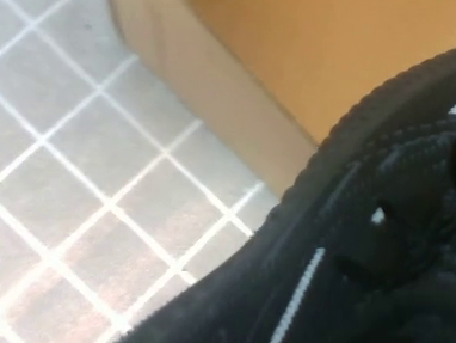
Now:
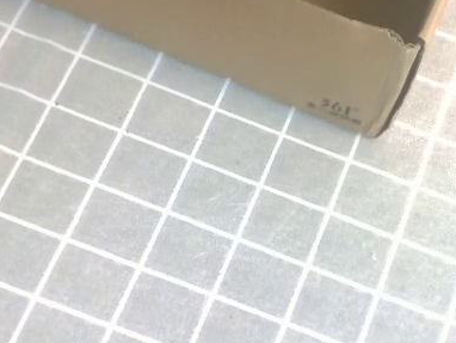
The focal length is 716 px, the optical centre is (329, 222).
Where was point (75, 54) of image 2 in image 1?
[227, 212]
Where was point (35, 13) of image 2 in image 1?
[198, 143]
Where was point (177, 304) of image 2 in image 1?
out of view
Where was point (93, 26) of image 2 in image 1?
[259, 183]
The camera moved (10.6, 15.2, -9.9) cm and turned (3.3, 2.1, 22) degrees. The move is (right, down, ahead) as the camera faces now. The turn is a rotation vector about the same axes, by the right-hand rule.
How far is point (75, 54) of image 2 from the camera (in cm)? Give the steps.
Match in image 1: (227, 212)
Lens distortion: small
Without the rotation = (227, 212) rotated by (-3.3, -2.1, -22) degrees = (212, 297)
Disparity in y = 297 - 54 = 243 px
Pixels from centre = 297 - 222 = 75 px
Depth = (focal length * move down - pixels from centre * move ahead) / disparity = (716 * 15.2 - 75 * (-9.9)) / 243 = (10883.2 - (-742.5)) / 243 = 11625.7 / 243 = 47.8 cm
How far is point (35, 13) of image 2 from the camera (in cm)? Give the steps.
Match in image 1: (198, 143)
Lens distortion: small
Without the rotation = (198, 143) rotated by (-3.3, -2.1, -22) degrees = (159, 243)
Disparity in y = 243 - 13 = 230 px
Pixels from centre = 243 - 222 = 21 px
Depth = (focal length * move down - pixels from centre * move ahead) / disparity = (716 * 15.2 - 21 * (-9.9)) / 230 = (10883.2 - (-207.9)) / 230 = 11091.1 / 230 = 48.2 cm
